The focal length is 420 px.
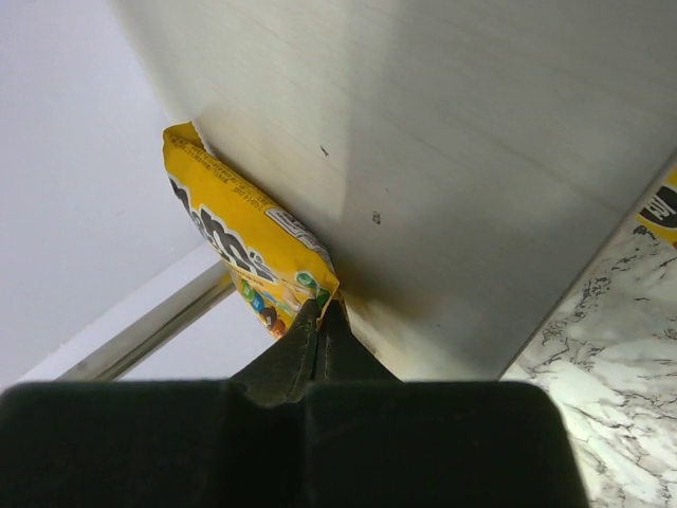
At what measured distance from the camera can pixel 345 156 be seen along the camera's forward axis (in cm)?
9.2

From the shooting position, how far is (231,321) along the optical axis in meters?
0.77

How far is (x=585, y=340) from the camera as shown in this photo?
0.17m

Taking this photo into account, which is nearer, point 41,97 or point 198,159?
point 198,159

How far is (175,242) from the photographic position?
0.75 m

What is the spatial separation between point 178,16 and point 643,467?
0.27 meters

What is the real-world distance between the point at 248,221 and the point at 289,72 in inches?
2.57

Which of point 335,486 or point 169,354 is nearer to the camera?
point 335,486

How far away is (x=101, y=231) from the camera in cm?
58.1

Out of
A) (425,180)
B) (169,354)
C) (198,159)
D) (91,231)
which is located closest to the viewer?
(425,180)

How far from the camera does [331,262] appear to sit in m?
0.15

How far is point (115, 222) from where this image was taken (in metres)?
0.59

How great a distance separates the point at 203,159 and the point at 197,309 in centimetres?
15.0

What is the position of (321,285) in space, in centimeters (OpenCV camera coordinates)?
(-0.6, 0.9, 13.1)

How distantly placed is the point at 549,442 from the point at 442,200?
0.163ft

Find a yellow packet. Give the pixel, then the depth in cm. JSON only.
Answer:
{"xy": [249, 248], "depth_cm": 14.4}

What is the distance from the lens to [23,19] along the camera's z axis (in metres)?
0.34

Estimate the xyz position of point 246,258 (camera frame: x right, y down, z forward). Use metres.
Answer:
(-0.035, 0.001, 0.153)
